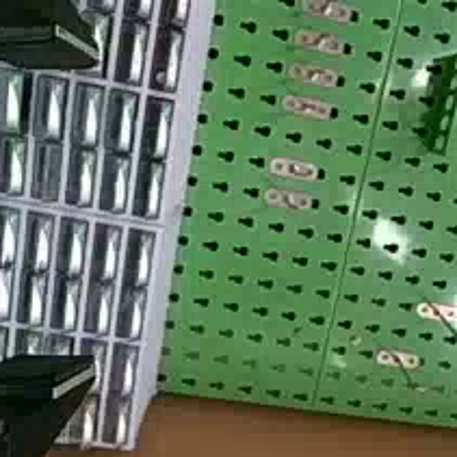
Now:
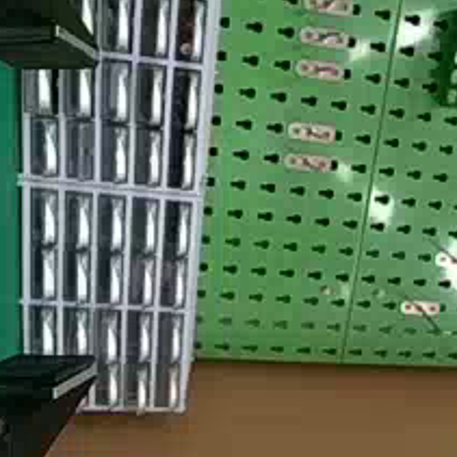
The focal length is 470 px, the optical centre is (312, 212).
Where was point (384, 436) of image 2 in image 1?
out of view
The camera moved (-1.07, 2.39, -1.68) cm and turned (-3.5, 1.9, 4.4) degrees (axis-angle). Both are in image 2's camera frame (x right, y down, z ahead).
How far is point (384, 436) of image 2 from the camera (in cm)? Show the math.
Match in image 1: out of view, so can't triangulate
Estimated depth ≈ 72.5 cm
